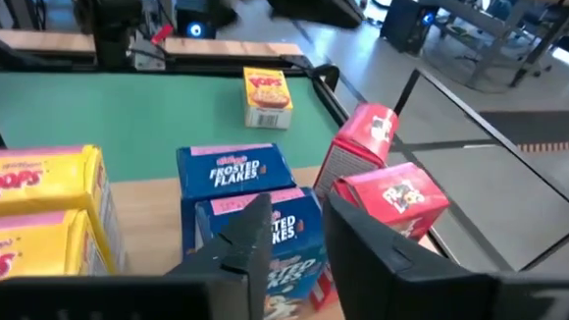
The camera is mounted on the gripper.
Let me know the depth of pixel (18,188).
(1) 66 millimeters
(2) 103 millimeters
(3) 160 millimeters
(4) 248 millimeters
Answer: (3)
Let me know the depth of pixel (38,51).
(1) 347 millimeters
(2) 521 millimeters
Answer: (2)
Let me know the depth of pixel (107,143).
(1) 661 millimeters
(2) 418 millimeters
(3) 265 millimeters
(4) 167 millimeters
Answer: (2)
